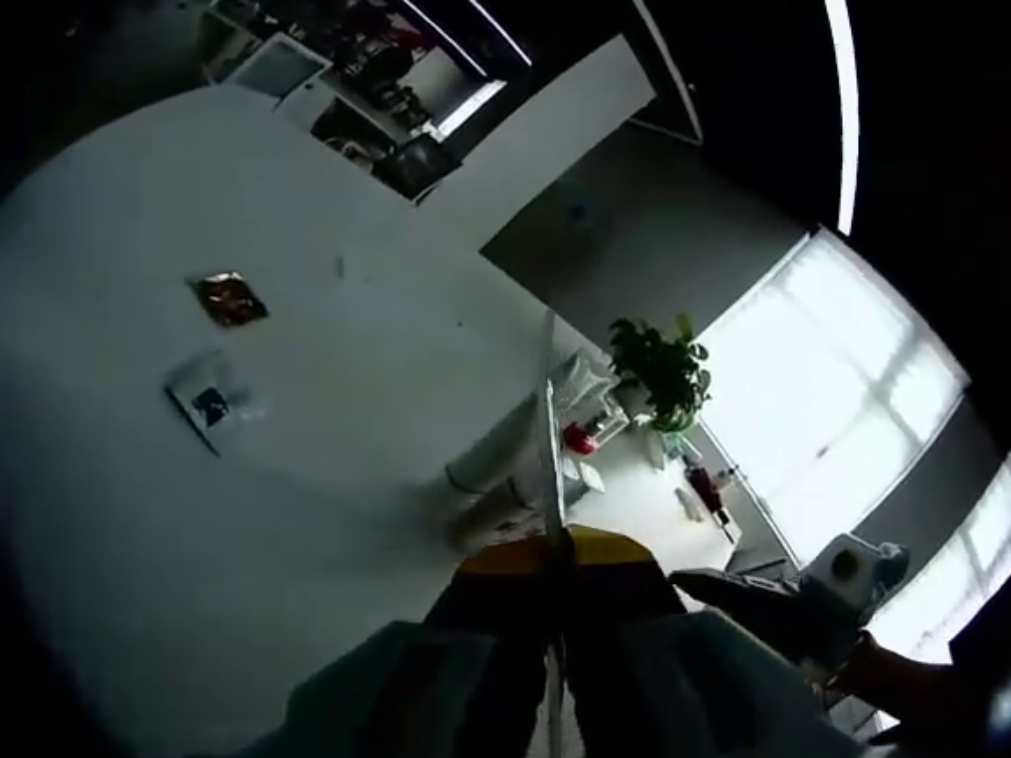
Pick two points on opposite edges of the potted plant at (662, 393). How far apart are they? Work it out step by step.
Physical size ≈ 31.5 cm
Endpoints: (658, 329), (666, 432)
Apparent size = sqrt((666 - 658)^2 + (432 - 329)^2) = 103 px
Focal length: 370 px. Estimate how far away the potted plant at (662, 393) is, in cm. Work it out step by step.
Depth = focal length * physical size / apparent size = 370 * 31.5 / 103 = 113.2 cm
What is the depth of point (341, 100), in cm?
155.9
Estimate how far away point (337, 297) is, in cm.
38.5
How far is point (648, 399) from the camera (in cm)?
102.7
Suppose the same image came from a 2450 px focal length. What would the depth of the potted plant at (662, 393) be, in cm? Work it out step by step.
Depth = focal length * physical size / apparent size = 2450 * 31.5 / 103 = 749.3 cm
